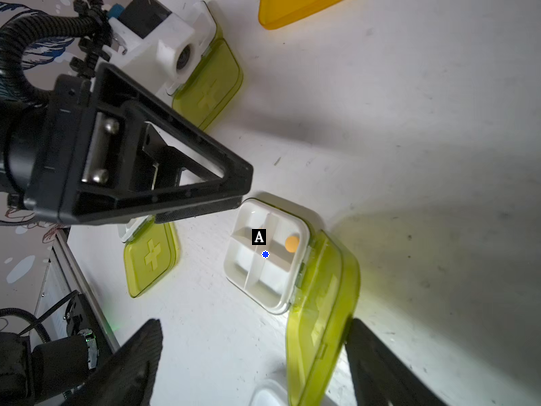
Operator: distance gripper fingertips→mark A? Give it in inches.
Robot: 3.5 inches
